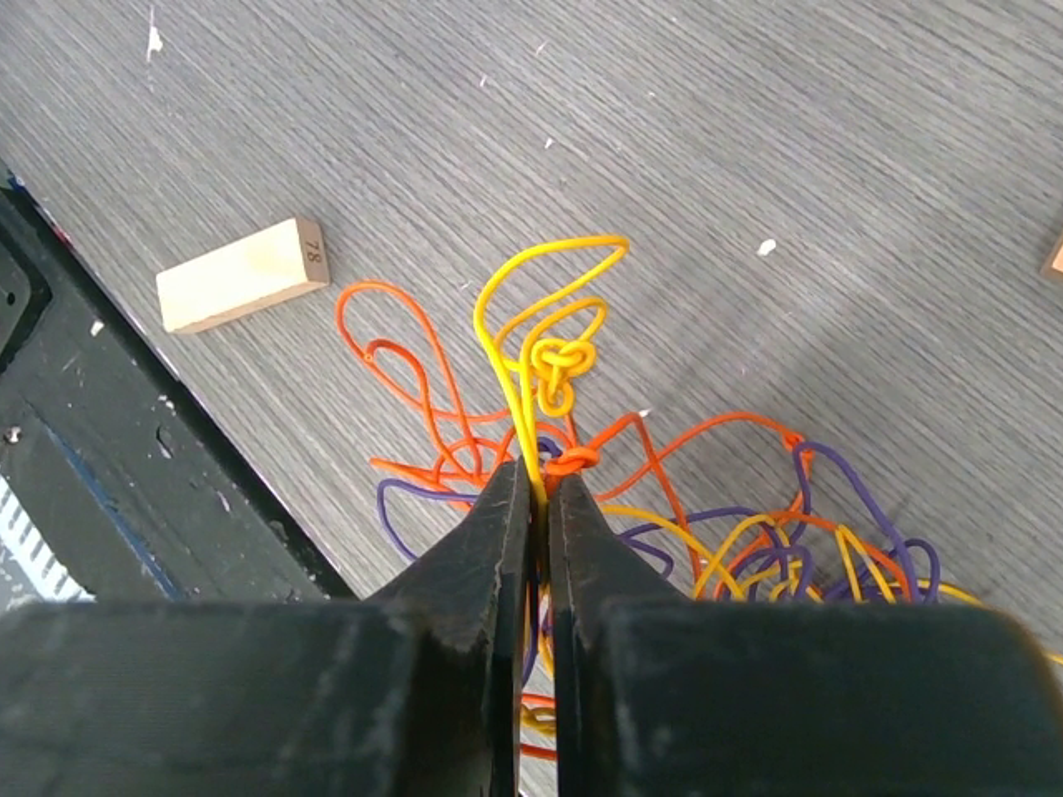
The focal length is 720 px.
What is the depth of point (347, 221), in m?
0.271
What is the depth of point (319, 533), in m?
0.279
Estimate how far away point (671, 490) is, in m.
0.225
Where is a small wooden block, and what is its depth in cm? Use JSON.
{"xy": [268, 266], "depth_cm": 26.7}
